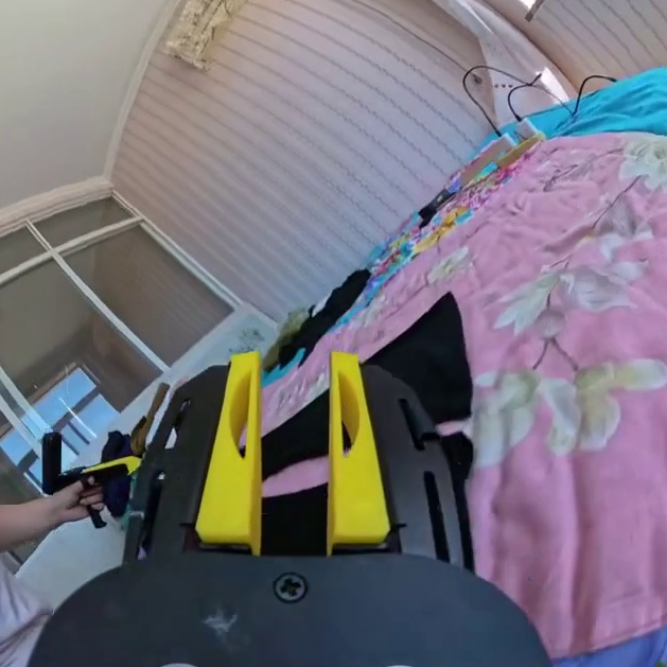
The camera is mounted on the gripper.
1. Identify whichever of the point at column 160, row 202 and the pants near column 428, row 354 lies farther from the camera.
point at column 160, row 202
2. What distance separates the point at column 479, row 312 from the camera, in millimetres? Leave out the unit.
301
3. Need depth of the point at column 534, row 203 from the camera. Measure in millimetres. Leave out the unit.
365
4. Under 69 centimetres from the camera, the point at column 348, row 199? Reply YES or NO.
NO.
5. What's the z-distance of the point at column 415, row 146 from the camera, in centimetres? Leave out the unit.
139.5
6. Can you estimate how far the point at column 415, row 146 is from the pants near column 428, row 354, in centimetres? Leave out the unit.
151.3
